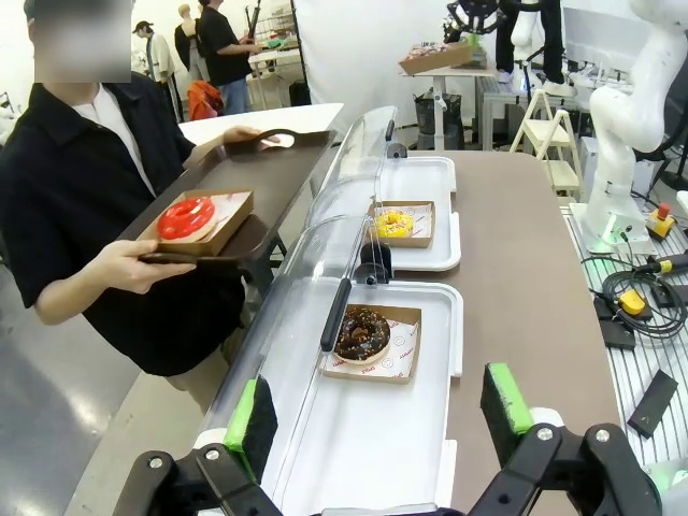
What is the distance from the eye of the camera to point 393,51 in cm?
262.6

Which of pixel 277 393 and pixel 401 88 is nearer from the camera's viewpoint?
pixel 277 393

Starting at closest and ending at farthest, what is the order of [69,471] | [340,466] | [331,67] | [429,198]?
1. [340,466]
2. [429,198]
3. [69,471]
4. [331,67]

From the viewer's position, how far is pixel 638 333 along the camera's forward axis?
2.165ft

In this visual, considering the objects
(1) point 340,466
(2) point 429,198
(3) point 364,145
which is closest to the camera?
(1) point 340,466

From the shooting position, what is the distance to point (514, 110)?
2.46m

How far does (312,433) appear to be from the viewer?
1.580ft

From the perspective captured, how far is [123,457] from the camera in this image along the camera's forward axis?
4.332 ft

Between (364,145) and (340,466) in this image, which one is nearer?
(340,466)

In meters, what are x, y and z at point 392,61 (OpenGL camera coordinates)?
(0.379, 1.531, -2.683)

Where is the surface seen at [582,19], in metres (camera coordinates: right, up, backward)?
(1.384, 1.408, -1.631)

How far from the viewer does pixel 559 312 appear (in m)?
0.58

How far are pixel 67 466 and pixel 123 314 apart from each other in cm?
138.3

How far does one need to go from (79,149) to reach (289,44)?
3.69 meters

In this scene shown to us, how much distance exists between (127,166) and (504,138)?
2.73 m

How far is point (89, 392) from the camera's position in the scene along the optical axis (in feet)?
5.24

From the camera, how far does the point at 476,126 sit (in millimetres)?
2774

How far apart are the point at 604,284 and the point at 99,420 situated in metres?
2.02

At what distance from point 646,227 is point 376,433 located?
1007 mm

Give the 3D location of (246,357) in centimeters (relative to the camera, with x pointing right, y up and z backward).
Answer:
(-14.7, -14.4, -57.2)

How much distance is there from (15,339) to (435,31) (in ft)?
12.18

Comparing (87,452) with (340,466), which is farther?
(87,452)

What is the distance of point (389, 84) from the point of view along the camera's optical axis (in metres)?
2.82
